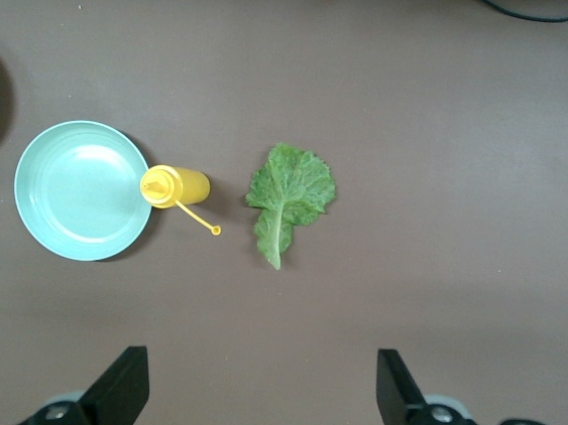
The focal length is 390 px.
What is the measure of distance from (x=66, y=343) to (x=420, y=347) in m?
0.541

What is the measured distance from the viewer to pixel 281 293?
1.911ft

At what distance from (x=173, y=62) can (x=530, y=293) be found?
62.5 cm

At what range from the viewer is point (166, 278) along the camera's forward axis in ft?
1.925

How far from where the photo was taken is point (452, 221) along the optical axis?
1.855 feet

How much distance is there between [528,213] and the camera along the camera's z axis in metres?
0.560

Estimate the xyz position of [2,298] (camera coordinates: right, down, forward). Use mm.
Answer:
(-430, 132, 598)

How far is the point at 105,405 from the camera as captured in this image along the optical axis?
0.382 ft

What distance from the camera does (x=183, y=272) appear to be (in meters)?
0.585

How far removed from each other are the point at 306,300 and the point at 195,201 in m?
0.219

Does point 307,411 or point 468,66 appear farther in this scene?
point 307,411

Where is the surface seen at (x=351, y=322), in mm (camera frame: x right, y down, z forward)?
(101, 166, 581)

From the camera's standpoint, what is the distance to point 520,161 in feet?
1.823

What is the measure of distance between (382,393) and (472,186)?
1.630ft

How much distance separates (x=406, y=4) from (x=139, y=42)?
1.258ft

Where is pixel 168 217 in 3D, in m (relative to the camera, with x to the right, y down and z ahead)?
(-0.170, 0.007, 0.580)

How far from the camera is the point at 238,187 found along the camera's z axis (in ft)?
1.882

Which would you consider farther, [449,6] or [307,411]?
[307,411]

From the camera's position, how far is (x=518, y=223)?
562mm

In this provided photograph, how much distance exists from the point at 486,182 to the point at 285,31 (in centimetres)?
36.3
